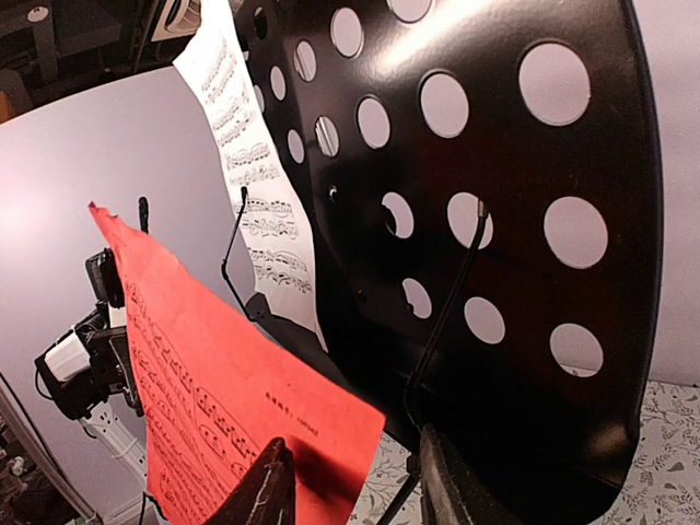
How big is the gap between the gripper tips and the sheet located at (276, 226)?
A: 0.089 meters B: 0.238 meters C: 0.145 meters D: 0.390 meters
B

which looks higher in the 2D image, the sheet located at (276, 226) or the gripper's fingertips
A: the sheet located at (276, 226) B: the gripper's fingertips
A

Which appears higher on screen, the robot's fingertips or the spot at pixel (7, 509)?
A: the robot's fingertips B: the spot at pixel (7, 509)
A

